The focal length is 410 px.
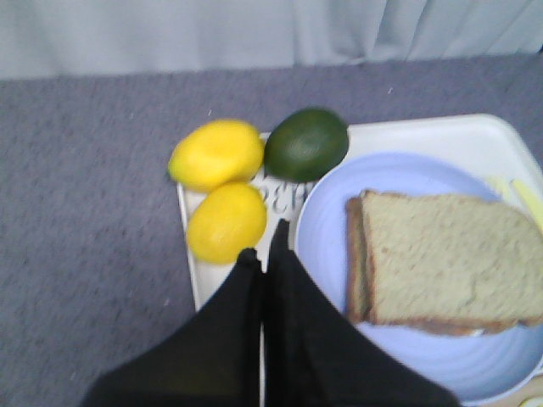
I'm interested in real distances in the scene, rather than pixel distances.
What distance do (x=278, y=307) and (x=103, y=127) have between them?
0.364 meters

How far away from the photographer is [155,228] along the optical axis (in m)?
0.366

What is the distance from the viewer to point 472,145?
0.468 m

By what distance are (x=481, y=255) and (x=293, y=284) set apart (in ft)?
0.925

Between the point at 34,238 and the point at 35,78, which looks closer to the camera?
the point at 34,238

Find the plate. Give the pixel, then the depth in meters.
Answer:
(327, 237), 0.386 meters

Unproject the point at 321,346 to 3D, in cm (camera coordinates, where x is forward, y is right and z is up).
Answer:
(7.1, 0.8, -2.7)

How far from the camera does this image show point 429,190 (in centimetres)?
42.9

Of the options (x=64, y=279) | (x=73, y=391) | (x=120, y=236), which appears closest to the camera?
(x=73, y=391)

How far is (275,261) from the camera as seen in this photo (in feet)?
0.377

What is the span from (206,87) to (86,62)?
12.1 cm

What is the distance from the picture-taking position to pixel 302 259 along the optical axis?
1.219 feet

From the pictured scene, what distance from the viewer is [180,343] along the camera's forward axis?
0.232 feet

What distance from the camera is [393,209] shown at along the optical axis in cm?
35.1

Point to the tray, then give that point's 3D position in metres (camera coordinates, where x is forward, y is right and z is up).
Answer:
(475, 132), at (0.476, 0.231, 0.059)

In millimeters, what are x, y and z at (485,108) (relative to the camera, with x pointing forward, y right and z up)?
(508, 259, 93)

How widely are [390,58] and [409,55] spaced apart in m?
0.025

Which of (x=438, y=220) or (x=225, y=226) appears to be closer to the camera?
(x=225, y=226)

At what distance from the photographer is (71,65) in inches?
16.72
